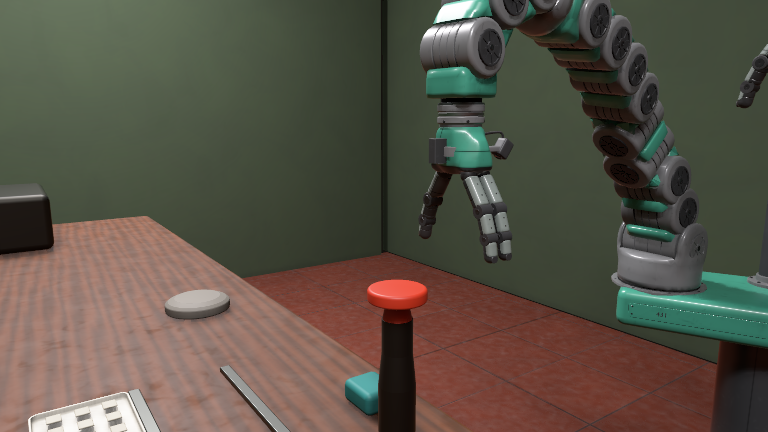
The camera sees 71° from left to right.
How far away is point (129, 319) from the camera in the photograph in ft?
3.262

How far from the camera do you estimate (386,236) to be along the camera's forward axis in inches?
199.44

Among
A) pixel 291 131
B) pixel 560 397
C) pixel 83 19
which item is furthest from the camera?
pixel 291 131

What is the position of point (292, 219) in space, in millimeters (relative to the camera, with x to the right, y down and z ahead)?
(-744, 28, 4386)

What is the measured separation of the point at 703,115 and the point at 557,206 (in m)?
1.005

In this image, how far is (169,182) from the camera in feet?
12.464

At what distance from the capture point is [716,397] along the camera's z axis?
1.176m

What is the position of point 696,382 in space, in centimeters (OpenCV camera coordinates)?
(146.6, 78.1, 252.9)

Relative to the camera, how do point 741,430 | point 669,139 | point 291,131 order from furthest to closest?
point 291,131, point 741,430, point 669,139

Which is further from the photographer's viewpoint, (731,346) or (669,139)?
(731,346)

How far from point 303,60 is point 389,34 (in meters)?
0.903

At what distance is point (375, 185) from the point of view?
4.805 metres

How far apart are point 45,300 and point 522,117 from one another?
308.7cm

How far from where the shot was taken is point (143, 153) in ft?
12.059

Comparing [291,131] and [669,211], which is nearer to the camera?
[669,211]

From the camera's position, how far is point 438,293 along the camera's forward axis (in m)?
3.836

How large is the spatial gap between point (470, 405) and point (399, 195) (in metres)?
2.706

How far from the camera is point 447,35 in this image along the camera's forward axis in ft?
2.118

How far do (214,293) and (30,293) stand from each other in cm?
42.7

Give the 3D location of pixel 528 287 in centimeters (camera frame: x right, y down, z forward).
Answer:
(99.2, 49.1, 370.1)

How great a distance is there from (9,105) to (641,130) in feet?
11.623

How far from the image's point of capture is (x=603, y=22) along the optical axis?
791 millimetres

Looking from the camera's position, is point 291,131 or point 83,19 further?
point 291,131
